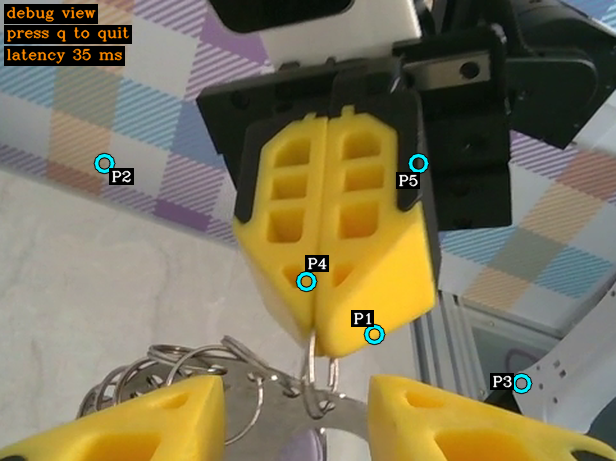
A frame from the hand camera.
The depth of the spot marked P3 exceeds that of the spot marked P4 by 41 centimeters.
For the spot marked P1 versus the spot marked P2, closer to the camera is the spot marked P1.
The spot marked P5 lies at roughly 13 centimeters from the camera.
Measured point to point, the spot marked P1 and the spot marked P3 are 47 centimeters apart.
